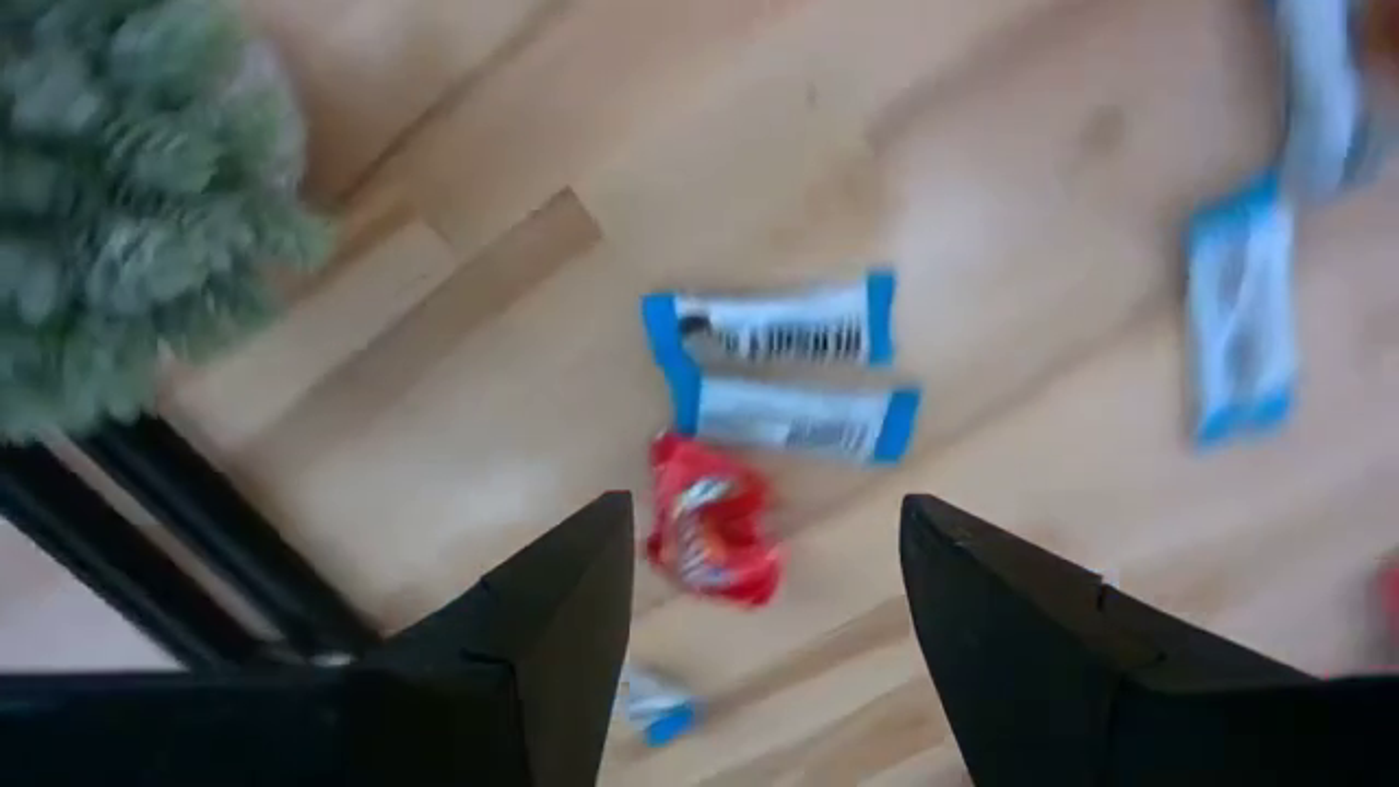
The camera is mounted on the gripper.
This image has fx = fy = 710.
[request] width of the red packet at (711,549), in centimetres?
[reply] 4.4
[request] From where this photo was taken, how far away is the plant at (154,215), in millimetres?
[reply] 165
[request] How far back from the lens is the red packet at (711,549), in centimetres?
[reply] 28.2
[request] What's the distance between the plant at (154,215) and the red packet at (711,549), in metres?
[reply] 0.204
